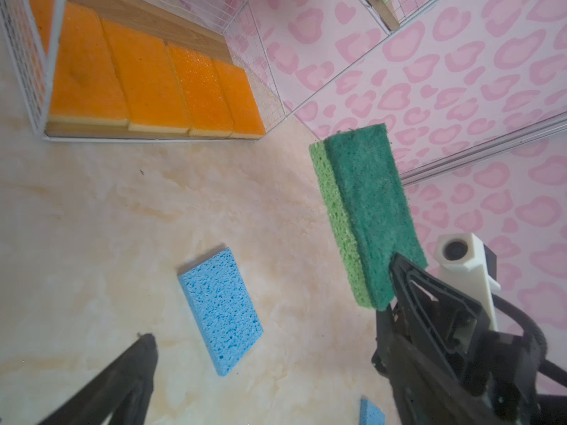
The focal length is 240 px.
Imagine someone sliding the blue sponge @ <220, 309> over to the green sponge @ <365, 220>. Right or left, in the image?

Right.

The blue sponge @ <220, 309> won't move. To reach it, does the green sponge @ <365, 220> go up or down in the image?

Down.

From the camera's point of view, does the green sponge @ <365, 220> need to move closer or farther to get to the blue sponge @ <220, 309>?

Farther.

